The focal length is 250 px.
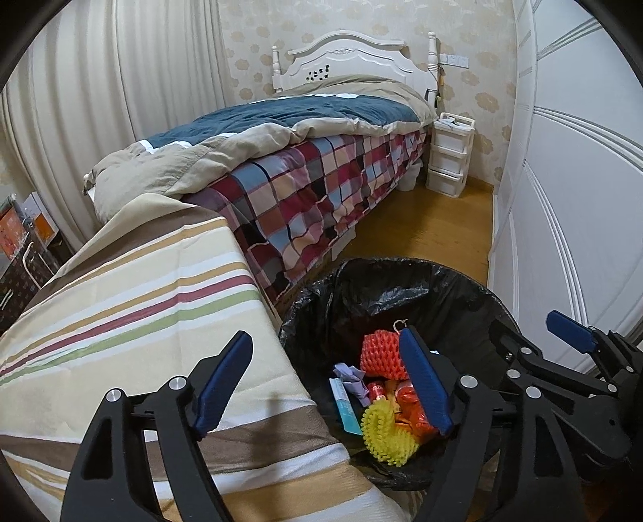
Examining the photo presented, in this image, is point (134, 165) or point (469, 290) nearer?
point (469, 290)

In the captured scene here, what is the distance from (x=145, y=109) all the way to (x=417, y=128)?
6.327 feet

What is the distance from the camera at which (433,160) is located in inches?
57.83

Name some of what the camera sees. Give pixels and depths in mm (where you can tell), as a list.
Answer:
- black liner (386, 289): 319 mm
- striped cloth (141, 321): 170 mm
- purple scrap (354, 380): 284 mm
- orange foam net (380, 355)
- checked sheet (322, 193): 677 mm
- white wardrobe (571, 201)

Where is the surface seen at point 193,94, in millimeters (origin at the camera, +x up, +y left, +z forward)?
(1518, 1120, 1518)

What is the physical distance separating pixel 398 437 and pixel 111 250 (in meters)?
0.426

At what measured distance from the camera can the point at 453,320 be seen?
285mm

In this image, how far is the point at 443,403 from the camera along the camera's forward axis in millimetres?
64

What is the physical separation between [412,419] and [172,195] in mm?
466

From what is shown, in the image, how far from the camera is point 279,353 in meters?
0.151

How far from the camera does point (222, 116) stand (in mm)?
1126

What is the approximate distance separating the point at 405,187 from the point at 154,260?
162.6 cm

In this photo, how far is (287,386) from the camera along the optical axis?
134 mm

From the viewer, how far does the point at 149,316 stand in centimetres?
17.5

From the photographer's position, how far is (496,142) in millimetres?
1332

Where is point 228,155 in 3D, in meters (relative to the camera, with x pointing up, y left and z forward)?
(0.220, 0.181, 0.414)

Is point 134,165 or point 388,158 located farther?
point 388,158

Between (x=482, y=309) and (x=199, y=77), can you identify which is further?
(x=199, y=77)
